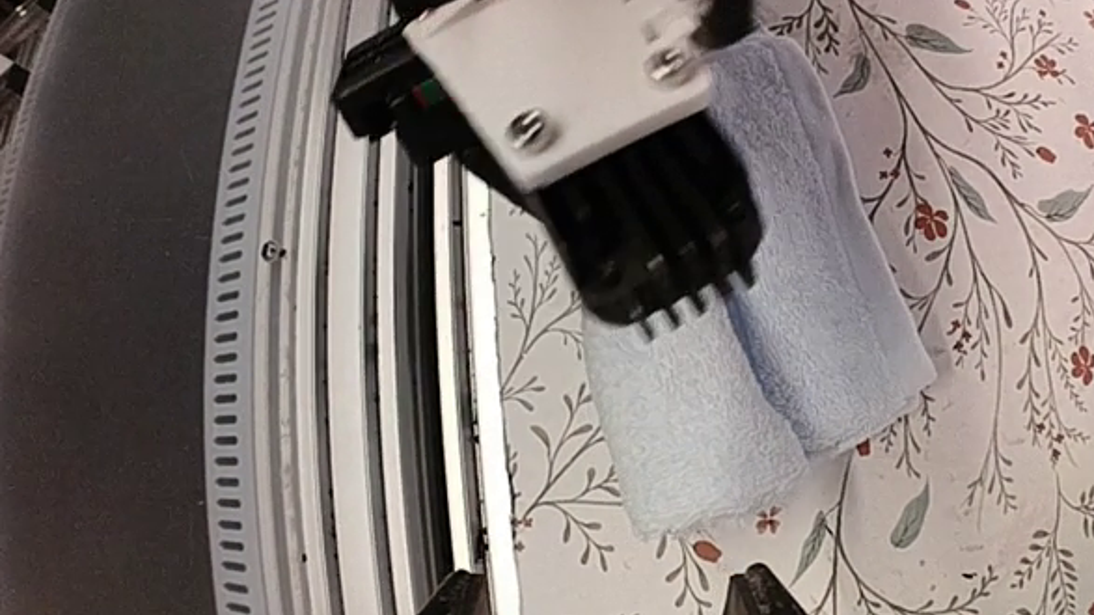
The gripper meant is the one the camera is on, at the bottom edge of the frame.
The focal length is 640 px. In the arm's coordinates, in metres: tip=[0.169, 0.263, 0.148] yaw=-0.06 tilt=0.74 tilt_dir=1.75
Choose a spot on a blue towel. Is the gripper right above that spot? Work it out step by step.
Blue towel: pixel (796, 368)
Spot straight below the gripper: (673, 527)
Gap right in the image: about 0.039 m
Gap up in the image: about 0.046 m
Image right, in the arm's axes = (cos(yaw), sin(yaw)) = (cos(-0.06), sin(-0.06)) = (0.998, -0.060)
Image up, in the arm's axes = (-sin(yaw), cos(yaw)) = (0.060, 0.998)
Move = gap right * image right + gap up * image up = 0.039 * (0.998, -0.060) + 0.046 * (0.060, 0.998) = (0.042, 0.044) m
New position = tip + move = (0.169, 0.263) + (0.042, 0.044) = (0.211, 0.307) m
Distance to move = sqrt(0.042^2 + 0.044^2) = 0.061 m
Lined up (within 0.02 m)? 0.061 >= 0.02, so no
